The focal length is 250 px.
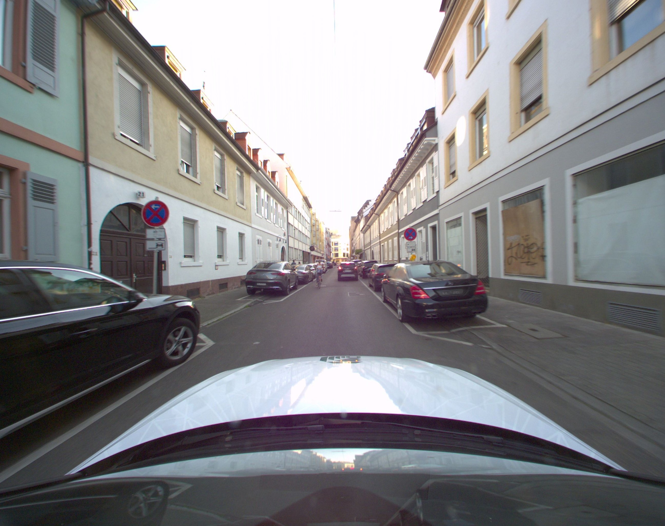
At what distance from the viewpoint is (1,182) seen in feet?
16.2

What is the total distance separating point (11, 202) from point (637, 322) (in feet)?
39.3

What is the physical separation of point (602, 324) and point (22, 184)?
11.7m

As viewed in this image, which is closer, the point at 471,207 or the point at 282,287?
the point at 471,207

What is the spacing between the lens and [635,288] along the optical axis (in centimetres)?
452

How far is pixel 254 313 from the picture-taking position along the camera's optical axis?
317 inches

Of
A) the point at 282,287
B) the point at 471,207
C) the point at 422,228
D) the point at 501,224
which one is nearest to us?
the point at 501,224

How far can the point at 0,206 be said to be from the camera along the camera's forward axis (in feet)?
16.1

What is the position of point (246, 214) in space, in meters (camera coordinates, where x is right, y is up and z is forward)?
(-5.99, 3.05, 16.45)

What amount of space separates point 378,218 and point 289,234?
13058 mm

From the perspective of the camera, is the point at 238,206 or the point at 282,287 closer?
the point at 282,287

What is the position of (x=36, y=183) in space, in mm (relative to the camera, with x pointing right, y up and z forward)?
(-6113, 1568, 5050)

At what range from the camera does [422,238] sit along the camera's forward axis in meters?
16.2

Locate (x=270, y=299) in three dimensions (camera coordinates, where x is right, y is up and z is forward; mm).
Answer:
(-2960, -1678, 11037)

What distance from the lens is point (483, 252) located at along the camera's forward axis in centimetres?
1008

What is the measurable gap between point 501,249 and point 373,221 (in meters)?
32.2

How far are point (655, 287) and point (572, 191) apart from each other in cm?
250

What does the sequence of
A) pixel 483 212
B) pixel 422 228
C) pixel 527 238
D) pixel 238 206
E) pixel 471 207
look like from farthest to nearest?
pixel 422 228 → pixel 238 206 → pixel 471 207 → pixel 483 212 → pixel 527 238

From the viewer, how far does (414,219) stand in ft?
59.3

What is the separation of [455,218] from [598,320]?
7.11m

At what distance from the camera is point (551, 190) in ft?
20.5

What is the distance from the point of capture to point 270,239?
71.4 feet

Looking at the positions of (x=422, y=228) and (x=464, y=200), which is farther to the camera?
(x=422, y=228)
